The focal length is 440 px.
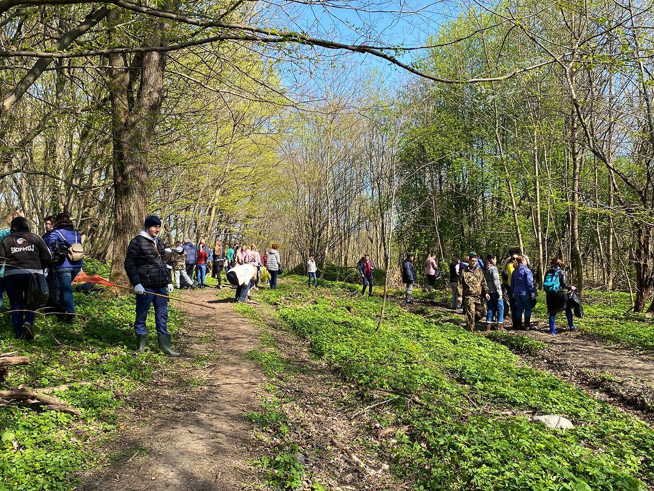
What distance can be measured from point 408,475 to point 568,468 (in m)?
1.44

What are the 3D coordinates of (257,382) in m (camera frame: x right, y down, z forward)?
(-0.96, 1.89, 6.06)

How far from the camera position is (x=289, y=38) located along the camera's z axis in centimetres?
517

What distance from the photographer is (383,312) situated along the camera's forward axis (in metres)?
13.9

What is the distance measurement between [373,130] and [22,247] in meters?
19.2

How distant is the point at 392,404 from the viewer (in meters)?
5.50

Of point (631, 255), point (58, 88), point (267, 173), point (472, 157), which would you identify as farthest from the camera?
point (267, 173)

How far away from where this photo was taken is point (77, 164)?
1725cm

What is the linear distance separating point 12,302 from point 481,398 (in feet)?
22.0

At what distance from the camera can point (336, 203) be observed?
3064 centimetres

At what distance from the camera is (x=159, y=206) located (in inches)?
912

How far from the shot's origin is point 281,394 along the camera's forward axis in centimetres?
578

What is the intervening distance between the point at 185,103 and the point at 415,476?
52.9ft

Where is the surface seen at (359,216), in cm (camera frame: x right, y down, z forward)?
(237, -215, 3235)

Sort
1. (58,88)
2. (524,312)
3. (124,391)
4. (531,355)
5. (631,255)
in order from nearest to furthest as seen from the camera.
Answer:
1. (124,391)
2. (531,355)
3. (524,312)
4. (58,88)
5. (631,255)

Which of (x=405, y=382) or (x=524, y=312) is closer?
(x=405, y=382)

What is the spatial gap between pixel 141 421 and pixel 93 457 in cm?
83

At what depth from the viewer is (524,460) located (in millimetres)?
4046

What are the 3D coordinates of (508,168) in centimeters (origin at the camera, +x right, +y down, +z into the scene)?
(817, -347, 1998)

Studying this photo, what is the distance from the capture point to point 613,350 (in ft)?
31.8

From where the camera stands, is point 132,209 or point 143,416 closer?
point 143,416

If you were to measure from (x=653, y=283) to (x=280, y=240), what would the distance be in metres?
40.6

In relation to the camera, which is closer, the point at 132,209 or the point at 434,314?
the point at 132,209
